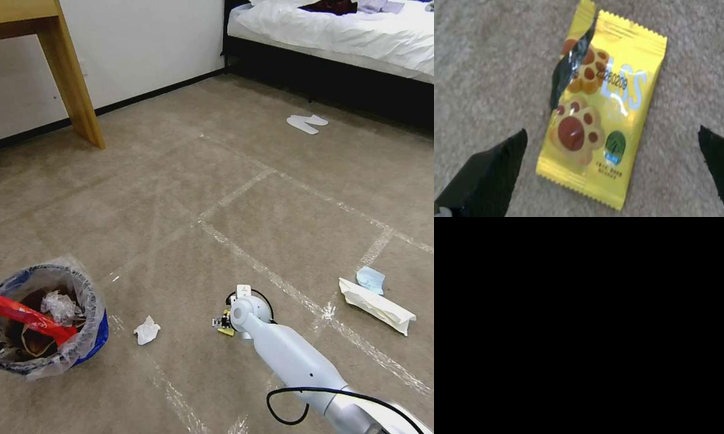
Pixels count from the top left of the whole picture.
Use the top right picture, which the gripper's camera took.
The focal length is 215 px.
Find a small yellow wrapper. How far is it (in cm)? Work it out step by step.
Position in the image: (606, 107)
Edge pixels: (551, 90), (646, 116)
Apparent size = √((646 − 551)² + (116 − 90)²) = 98 px
Actual size ≈ 5.7 cm
Distance = focal length × actual size ÷ apparent size = 215 × 5.7 ÷ 98 = 12.5 cm
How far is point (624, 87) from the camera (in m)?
0.123
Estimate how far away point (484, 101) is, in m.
0.136
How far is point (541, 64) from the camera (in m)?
0.131
